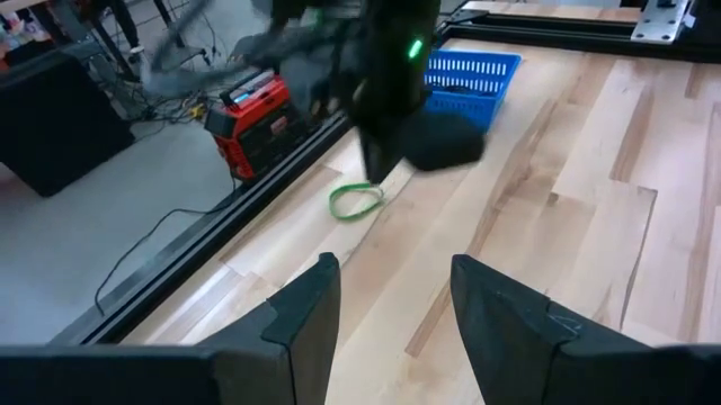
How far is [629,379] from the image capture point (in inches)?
1.72

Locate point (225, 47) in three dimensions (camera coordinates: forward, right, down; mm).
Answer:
(3131, -1191, -1368)

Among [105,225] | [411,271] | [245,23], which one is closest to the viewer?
[411,271]

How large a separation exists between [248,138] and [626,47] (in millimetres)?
1408

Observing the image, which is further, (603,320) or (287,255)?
(287,255)

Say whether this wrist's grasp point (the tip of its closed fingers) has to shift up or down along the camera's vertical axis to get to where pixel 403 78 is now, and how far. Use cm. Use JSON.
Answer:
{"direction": "up", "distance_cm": 11.2}

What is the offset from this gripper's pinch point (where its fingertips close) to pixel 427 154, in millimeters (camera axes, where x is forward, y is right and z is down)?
(132, 32, -53)

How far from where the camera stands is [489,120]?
1.448ft

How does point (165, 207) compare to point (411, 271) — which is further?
point (165, 207)

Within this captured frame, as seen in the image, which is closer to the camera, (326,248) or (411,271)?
(411,271)

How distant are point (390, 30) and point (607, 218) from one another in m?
0.27

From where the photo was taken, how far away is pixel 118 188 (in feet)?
6.62

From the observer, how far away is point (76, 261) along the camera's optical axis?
1664 mm

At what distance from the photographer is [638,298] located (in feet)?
0.94

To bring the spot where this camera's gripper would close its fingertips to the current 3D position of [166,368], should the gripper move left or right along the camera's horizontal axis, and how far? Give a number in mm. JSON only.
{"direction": "left", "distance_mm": 29}

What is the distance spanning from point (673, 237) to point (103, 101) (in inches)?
103.73

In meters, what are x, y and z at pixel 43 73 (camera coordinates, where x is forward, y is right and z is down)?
(1.869, -1.658, -0.685)

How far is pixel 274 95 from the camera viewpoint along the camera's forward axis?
163.3 cm

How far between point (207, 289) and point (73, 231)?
6.439 feet

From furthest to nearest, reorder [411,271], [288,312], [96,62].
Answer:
[96,62]
[411,271]
[288,312]

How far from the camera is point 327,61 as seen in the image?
0.841 ft

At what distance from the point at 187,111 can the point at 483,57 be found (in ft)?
8.21

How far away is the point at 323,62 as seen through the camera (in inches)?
10.09

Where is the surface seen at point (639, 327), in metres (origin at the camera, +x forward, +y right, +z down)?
(0.270, 0.206, 0.092)

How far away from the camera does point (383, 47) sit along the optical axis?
250mm

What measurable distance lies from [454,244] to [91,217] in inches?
84.03

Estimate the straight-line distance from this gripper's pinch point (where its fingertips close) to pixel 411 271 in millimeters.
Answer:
235
